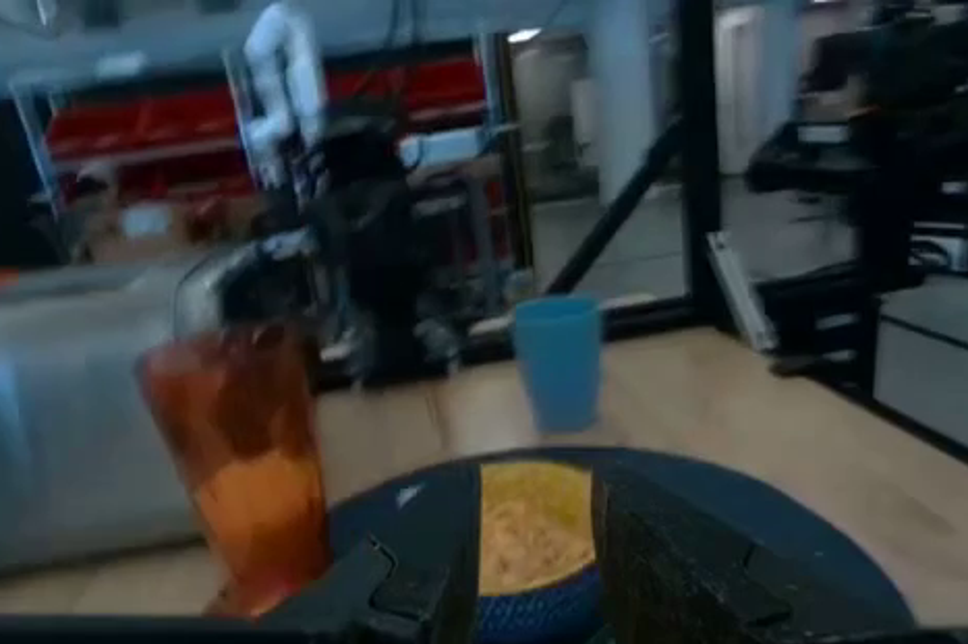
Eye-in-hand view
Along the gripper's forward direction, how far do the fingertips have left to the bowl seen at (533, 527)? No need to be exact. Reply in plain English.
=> Moving straight along its axis, the tool tip reaches the level of the bowl seen at (533, 527) after 21 cm.
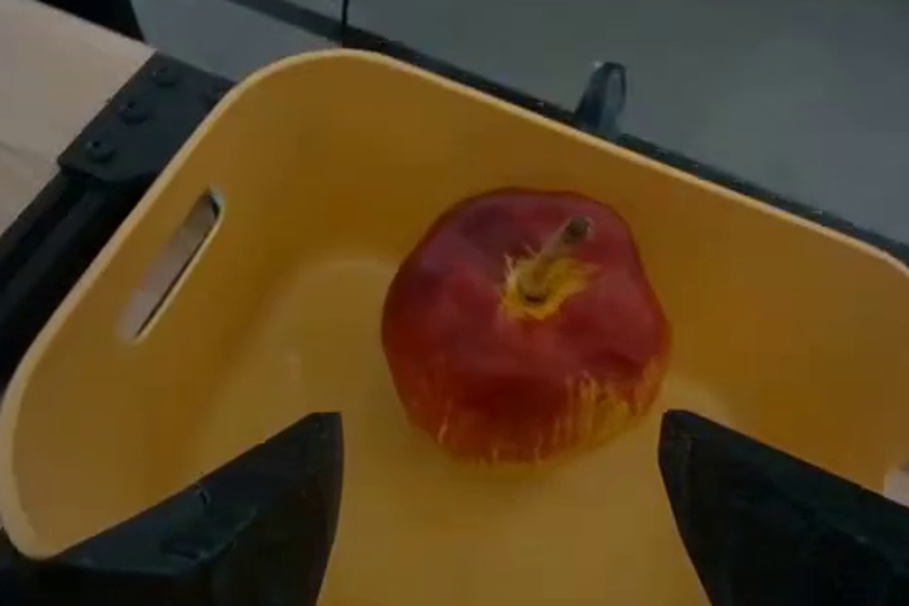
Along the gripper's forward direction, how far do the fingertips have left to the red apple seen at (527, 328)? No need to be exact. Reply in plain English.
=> Moving straight along its axis, the tool tip reaches the level of the red apple seen at (527, 328) after 4 cm.
